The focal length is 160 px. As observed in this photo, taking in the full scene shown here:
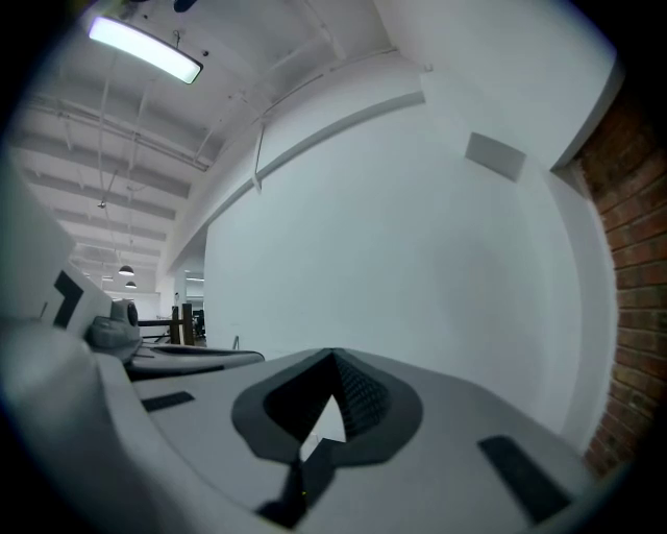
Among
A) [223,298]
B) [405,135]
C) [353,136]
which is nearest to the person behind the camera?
[405,135]

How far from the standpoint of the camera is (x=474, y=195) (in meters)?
0.453

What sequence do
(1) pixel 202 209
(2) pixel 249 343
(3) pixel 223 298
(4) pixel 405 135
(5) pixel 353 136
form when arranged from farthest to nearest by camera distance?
(1) pixel 202 209 → (3) pixel 223 298 → (2) pixel 249 343 → (5) pixel 353 136 → (4) pixel 405 135

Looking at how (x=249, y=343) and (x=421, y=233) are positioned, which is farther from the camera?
(x=249, y=343)

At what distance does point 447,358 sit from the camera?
0.435 meters

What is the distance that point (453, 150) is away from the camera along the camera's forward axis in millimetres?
496

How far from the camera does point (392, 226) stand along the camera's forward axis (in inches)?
23.38

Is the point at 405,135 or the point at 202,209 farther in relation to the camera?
the point at 202,209

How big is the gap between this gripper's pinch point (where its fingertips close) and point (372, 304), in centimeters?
51.3

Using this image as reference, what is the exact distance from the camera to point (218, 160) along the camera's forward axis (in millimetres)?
1731

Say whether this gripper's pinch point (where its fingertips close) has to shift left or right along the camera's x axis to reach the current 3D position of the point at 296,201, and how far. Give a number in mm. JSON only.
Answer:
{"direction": "left", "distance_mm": 217}

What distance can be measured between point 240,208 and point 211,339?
1277mm

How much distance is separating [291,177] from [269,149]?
1.440 feet

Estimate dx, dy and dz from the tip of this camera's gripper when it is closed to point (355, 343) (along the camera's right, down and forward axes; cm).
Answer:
(9.0, 25.1, 48.8)

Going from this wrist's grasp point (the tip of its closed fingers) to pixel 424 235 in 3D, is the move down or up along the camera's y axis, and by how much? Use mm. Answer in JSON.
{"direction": "up", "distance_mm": 175}

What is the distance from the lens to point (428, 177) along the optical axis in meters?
0.543

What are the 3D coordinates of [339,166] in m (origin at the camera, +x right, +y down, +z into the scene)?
(0.021, -0.543, 0.754)

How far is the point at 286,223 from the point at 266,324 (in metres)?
0.597

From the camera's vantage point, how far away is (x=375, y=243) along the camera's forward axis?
0.617 meters

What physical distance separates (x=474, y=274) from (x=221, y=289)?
1633 millimetres

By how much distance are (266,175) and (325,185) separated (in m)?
0.626

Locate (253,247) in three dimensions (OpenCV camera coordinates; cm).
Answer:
(-55.0, -13.7, 98.6)

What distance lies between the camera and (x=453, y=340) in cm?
43.7

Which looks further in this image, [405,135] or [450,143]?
[405,135]

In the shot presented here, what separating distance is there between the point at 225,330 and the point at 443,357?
4.702 ft

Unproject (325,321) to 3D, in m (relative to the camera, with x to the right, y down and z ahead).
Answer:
(-0.042, 0.236, 0.669)

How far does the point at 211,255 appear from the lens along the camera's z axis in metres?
1.376
